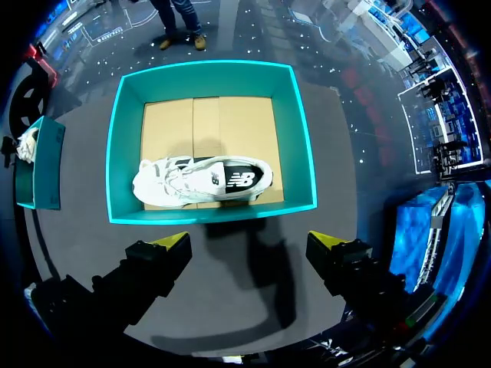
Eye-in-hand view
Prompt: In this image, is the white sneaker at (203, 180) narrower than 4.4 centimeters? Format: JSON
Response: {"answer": false}

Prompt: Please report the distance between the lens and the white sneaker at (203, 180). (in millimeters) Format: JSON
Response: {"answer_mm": 271}

